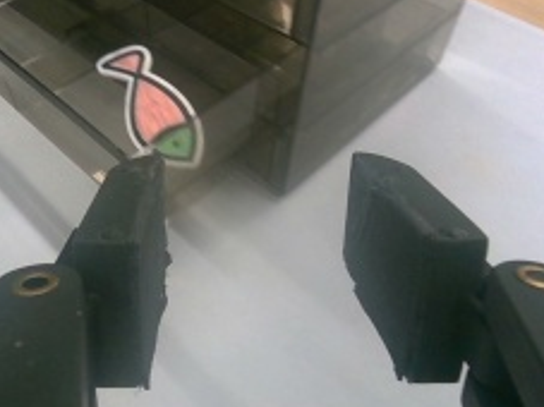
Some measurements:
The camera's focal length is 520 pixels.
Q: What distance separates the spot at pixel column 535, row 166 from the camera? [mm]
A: 248 mm
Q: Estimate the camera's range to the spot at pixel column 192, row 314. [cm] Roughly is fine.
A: 18 cm
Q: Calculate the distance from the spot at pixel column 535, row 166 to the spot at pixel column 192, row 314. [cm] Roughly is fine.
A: 17 cm
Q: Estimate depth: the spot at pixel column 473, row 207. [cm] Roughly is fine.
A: 23 cm
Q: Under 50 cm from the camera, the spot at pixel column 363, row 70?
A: yes
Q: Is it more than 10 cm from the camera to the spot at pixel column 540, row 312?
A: no
